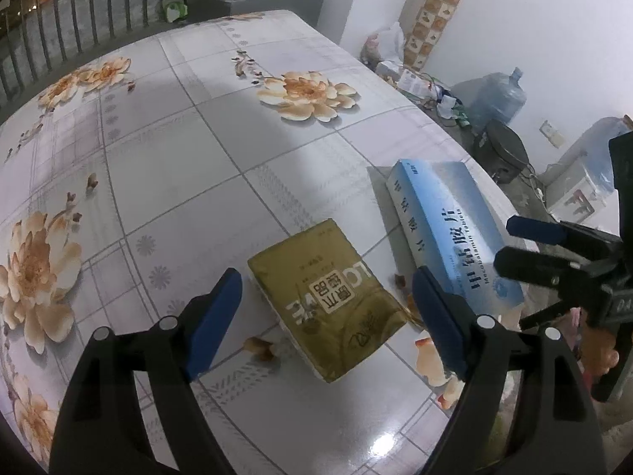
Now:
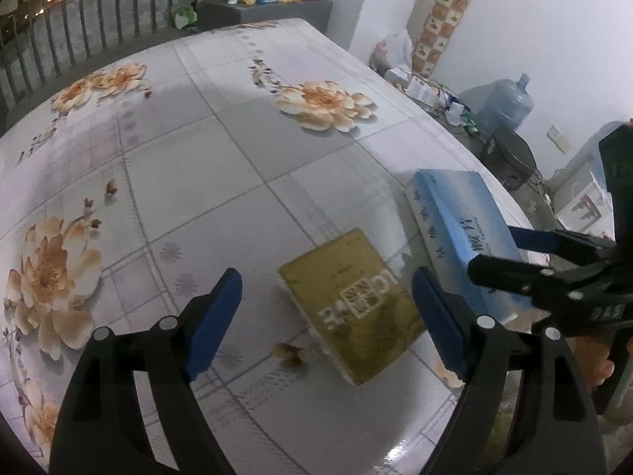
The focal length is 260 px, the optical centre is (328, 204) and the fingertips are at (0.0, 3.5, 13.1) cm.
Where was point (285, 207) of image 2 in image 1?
[260, 198]
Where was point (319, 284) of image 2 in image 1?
[288, 276]
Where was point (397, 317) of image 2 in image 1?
[370, 312]
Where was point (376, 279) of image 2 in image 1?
[348, 272]
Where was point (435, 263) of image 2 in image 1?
[416, 256]
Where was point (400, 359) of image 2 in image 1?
[375, 356]
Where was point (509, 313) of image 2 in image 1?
[495, 309]
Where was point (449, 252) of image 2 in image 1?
[429, 245]
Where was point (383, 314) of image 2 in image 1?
[356, 308]
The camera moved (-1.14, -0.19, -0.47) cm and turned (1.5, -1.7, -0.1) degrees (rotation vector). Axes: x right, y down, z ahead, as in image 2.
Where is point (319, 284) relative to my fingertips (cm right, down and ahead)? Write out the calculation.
In image 1: (288, 276)
Lens distortion: small
Corrected for the turn = (288, 276) rotated by (-1.5, 1.7, 0.1) degrees = (295, 283)
Parallax in x = 295 - 319 = -24 px
Pixels from centre = 295 - 328 = -33 px
Depth = (focal length × move right - pixels from centre × move ahead) / parallax = (260 × (-1.14) - (-33) × (-0.47)) / (-24) = (-296.4 - 15.51) / (-24) = -311.91 / (-24) = 13.0 cm
Right of the camera = (x - centre x) × depth / focal length = (319 - 328) × 13.0 / 260 = -0.5 cm
Down from the camera = (y - centre y) × depth / focal length = (284 - 204) × 13.0 / 260 = 4.0 cm
Offset = (right, down, depth) - fingertips = (-0.5, 4.0, 13.0) - (0.0, 3.5, 13.1) = (-0.5, 0.5, -0.1) cm
Would closing now pinch that exact spot? yes
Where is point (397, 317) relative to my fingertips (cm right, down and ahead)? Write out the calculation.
In image 1: (370, 312)
Lens distortion: too large to triangulate
Estimated depth ≈ 12.1 cm
Right of the camera ≈ 3.5 cm
Down from the camera ≈ 5.8 cm
Offset = (right, down, depth) - fingertips = (3.5, 5.8, 12.1) - (0.0, 3.5, 13.1) = (3.5, 2.3, -1.0) cm
Would closing now pinch that exact spot? no
